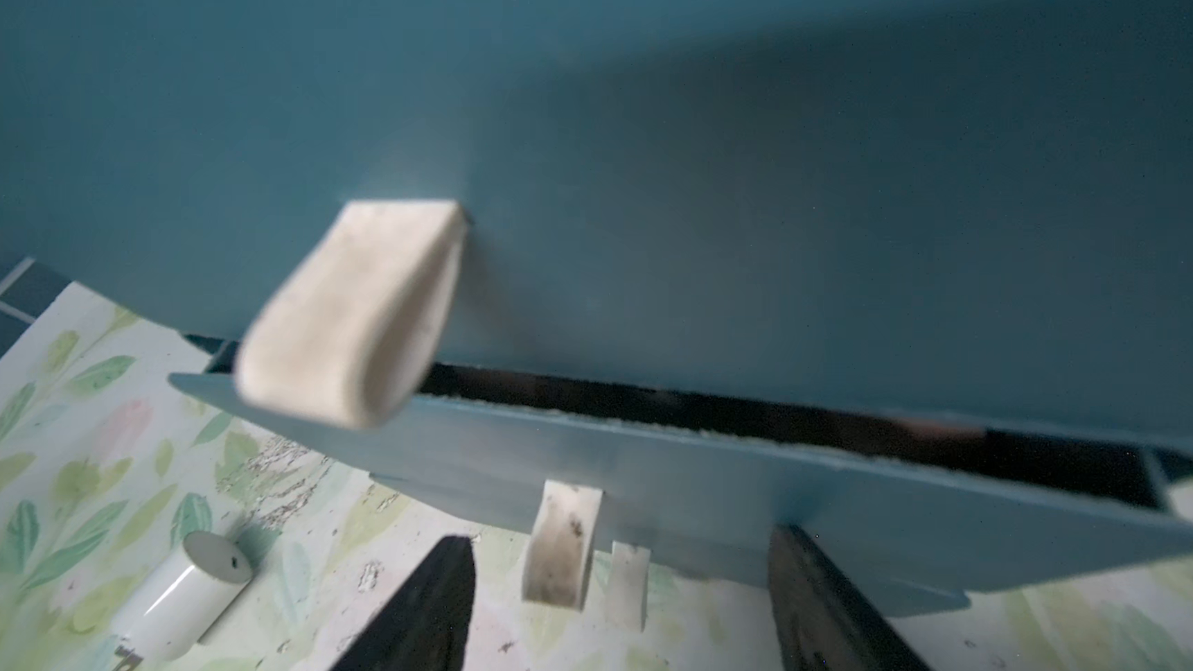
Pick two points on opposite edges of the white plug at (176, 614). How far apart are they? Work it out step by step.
Physical size ≈ 3.3 cm
Edges: (141, 583), (200, 635)
Size in the image = √((200 − 141)² + (635 − 583)²) = 79 px
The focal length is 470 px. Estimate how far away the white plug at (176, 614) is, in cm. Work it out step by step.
Distance from the camera = focal length × physical size / size in the image = 470 × 3.3 / 79 = 19.6 cm
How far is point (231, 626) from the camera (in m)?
0.218
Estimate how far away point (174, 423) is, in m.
0.293
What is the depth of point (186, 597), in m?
0.202
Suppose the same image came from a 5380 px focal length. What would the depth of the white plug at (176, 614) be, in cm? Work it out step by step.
Distance from the camera = focal length × physical size / size in the image = 5380 × 3.3 / 79 = 224.7 cm
